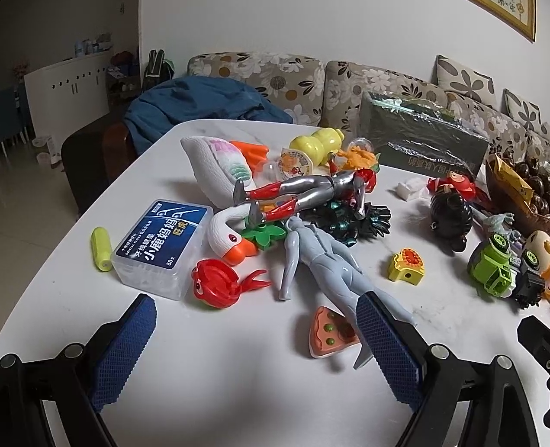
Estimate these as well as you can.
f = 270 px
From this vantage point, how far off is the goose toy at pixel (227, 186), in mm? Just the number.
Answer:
238
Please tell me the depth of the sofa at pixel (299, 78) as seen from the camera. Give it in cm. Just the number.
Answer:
125.2
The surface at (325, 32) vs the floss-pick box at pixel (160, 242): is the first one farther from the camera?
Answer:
yes
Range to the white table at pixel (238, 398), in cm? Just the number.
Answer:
13.5
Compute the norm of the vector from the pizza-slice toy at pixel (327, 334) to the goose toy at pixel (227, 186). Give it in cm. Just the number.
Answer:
15.2
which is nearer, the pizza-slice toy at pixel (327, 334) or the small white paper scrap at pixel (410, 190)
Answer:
pizza-slice toy
